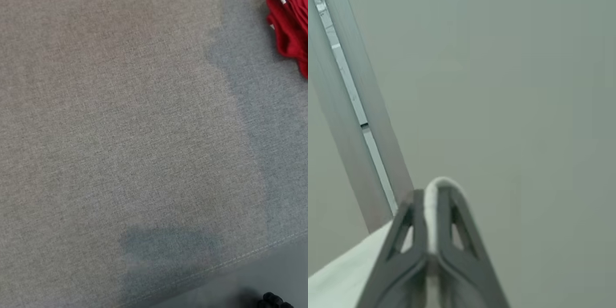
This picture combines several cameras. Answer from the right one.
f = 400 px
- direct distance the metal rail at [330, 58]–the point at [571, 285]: 17.4 inches
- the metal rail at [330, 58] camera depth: 20.2 inches
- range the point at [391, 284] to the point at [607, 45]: 19.3 inches
